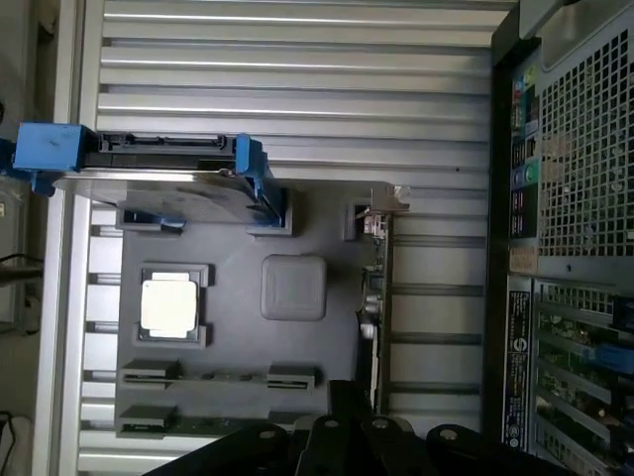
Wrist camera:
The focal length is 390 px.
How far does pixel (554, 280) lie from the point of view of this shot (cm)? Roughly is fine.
24 centimetres.

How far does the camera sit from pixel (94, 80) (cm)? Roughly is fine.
32 centimetres.

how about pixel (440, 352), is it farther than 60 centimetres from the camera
No.

